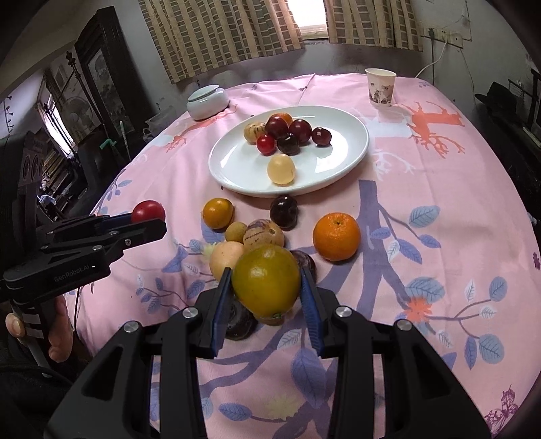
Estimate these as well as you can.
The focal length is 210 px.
For the yellow-green fruit located at <265, 279>, the width is 37 mm.
In the comparison between the small red tomato located at <149, 209> and the yellow-green fruit located at <265, 279>, the closer to the camera is the yellow-green fruit.
From the lens, the white plate is about 333 mm away.
